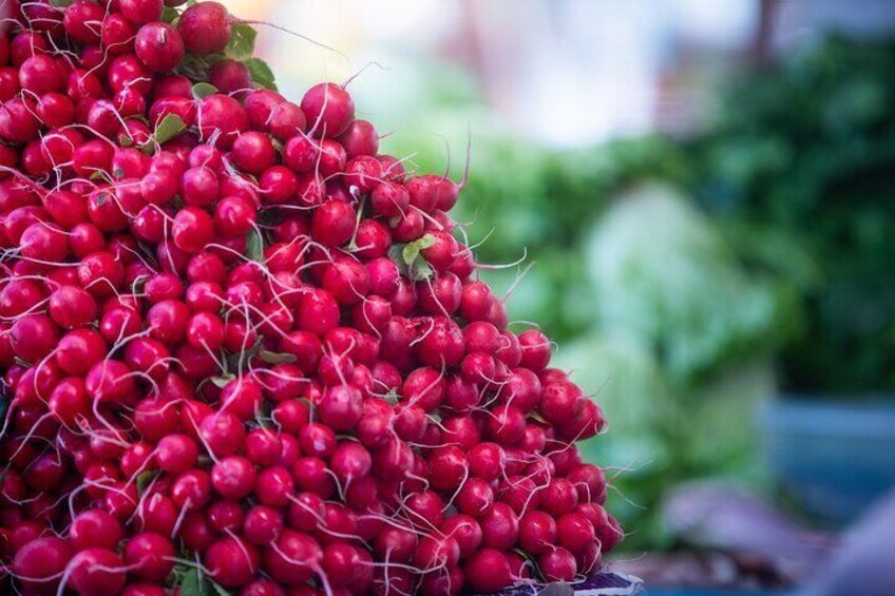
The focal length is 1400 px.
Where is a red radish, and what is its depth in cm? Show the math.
Position in the image: (41, 561)
Edge pixels: (16, 576), (69, 545)
Size in pixels = √((69 − 16)² + (576 − 545)²) = 61 px
Physical size ≈ 2.9 cm
Distance from the camera = focal length × physical size ÷ size in pixels = 1400 × 2.9 ÷ 61 = 66.6 cm
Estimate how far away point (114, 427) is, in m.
0.696
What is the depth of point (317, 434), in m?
0.680
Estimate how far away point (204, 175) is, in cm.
70.7
